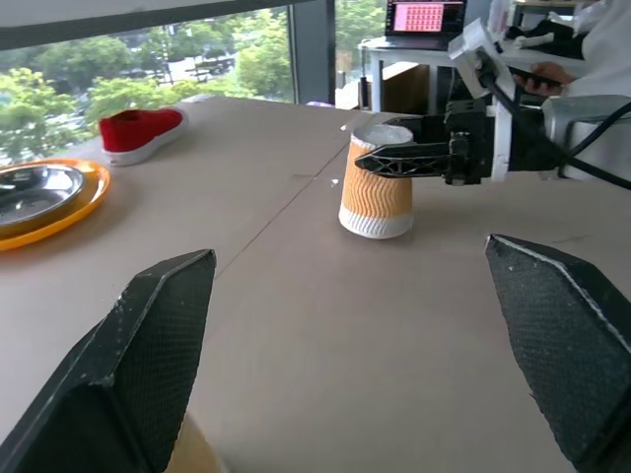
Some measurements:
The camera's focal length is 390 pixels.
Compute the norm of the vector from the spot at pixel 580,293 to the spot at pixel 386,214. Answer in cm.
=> 30.2
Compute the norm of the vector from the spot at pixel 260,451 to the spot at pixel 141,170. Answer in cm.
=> 43.8
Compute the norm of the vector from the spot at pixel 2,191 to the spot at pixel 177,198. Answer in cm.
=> 20.2
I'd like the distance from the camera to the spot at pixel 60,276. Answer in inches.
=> 13.8
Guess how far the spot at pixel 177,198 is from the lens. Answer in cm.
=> 46.5
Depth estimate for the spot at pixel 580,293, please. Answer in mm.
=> 67
